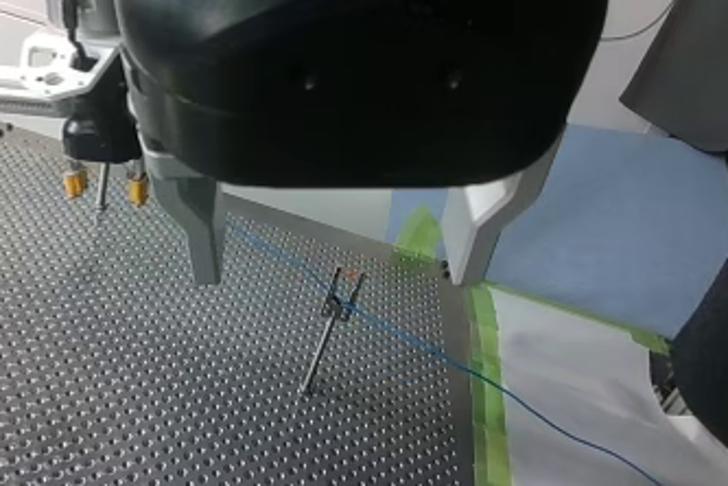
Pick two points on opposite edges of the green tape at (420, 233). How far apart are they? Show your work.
Real span: about 8.3 cm
Edges: (414, 257), (426, 208)
Apparent span = sqrt((426 - 414)^2 + (257 - 208)^2) = 50 px
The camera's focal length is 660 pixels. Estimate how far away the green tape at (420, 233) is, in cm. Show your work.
Distance = focal length * real span / apparent span = 660 * 8.3 / 50 = 109.6 cm
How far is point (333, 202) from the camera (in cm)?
156.9
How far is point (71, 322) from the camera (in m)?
0.736
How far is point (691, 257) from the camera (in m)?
1.215
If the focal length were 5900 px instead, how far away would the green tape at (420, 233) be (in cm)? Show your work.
Distance = focal length * real span / apparent span = 5900 * 8.3 / 50 = 979.4 cm
